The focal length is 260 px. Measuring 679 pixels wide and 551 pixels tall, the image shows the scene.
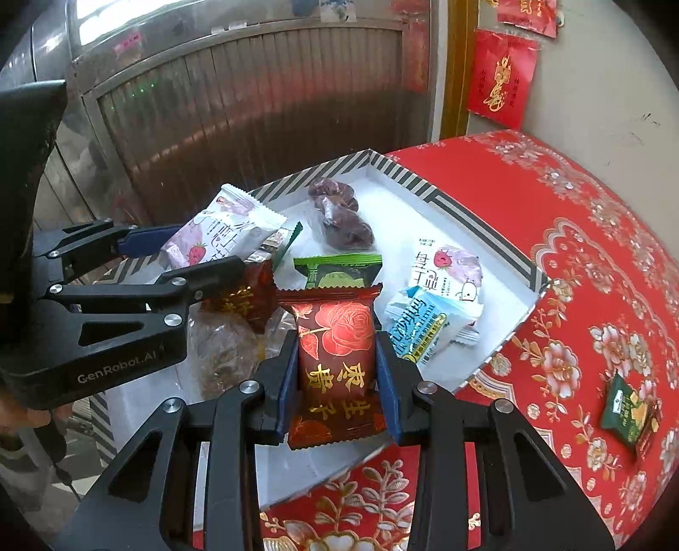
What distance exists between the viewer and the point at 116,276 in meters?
0.185

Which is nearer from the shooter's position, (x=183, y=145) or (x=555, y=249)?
(x=555, y=249)

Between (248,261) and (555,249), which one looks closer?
(248,261)

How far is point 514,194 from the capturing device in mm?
266

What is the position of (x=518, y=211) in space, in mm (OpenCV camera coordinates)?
(213, -77, 245)

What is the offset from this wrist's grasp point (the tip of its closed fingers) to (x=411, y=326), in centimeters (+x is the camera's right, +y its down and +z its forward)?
(3.9, -1.0, 0.6)

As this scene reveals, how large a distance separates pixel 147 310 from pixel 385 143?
0.643 m

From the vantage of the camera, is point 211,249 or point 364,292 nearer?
point 364,292

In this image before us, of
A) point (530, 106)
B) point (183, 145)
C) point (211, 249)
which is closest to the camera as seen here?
point (211, 249)

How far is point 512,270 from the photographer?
16.5 cm

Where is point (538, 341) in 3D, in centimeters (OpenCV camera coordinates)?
(15.5, 4.9, 15.2)

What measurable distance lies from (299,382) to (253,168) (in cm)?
46.4

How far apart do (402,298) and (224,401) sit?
0.130 m

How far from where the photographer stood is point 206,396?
12.2cm

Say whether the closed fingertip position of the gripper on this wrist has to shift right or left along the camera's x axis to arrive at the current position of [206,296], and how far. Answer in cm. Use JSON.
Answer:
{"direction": "left", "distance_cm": 6.6}

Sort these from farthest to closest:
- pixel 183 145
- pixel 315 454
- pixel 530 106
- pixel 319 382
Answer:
pixel 530 106 > pixel 183 145 > pixel 315 454 > pixel 319 382

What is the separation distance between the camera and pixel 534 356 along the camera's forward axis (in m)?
0.146

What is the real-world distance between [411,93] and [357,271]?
59.2 centimetres

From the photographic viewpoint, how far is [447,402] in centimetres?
6.8

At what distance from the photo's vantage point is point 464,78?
18.55 inches

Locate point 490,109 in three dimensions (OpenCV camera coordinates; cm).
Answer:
(39.2, -42.6, 47.9)

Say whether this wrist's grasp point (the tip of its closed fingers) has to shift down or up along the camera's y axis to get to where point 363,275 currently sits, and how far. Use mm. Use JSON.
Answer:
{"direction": "up", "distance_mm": 38}

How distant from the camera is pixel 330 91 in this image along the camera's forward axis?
421 mm

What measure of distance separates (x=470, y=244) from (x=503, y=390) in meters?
0.117

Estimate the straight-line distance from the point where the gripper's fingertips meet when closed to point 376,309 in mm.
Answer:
60

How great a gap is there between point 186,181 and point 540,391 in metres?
0.555

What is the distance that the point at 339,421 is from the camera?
0.317 ft
